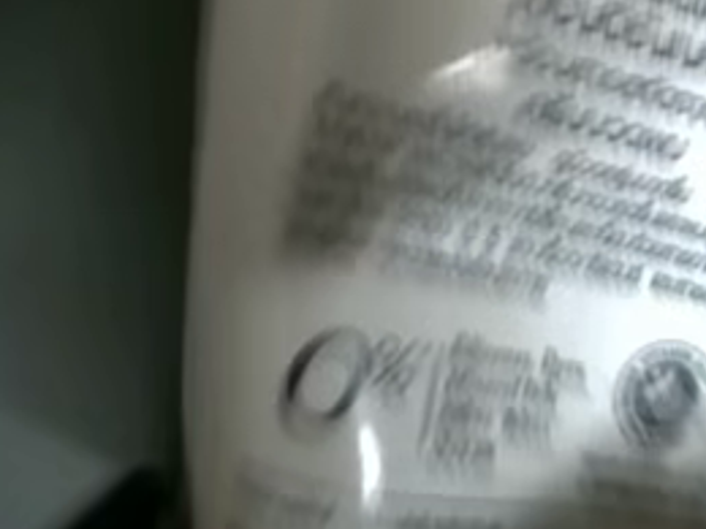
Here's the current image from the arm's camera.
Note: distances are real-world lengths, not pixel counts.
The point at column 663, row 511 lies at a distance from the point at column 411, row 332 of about 0.026 metres.
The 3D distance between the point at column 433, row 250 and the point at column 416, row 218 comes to 0.003 metres.
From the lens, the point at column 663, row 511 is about 0.072 metres away.
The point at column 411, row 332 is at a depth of 0.066 metres.
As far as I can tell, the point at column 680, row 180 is 0.068 metres from the camera.
